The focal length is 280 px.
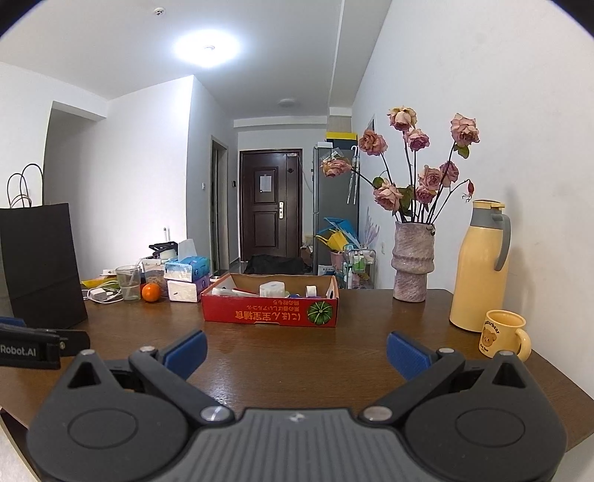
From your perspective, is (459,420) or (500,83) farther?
(500,83)

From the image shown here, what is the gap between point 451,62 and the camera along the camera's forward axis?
74.5cm

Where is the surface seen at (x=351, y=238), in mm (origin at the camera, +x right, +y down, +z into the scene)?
(513, -278, 2679)

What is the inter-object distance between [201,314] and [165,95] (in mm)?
3153

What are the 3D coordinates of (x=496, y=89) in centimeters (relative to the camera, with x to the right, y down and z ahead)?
(59.6, -53.5, 53.7)

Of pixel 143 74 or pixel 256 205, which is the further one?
pixel 256 205

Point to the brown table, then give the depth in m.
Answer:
[297,356], 0.490 m

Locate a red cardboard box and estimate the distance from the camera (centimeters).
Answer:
(269,314), 61.9 centimeters

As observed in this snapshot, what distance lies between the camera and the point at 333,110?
11.634 feet

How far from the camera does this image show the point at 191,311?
69.5 cm

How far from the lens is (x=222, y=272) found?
4.11m

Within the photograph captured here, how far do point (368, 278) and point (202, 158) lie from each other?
99.20 inches

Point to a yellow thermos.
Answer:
(479, 267)

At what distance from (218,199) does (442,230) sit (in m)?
3.77

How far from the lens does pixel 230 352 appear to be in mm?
498

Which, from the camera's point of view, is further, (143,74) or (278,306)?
(143,74)

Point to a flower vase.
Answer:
(412, 273)

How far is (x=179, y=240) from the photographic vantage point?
2.89 meters

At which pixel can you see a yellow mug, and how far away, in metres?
(503, 336), 0.403 metres

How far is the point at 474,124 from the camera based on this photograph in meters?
0.49

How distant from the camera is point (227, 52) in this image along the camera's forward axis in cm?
212.3
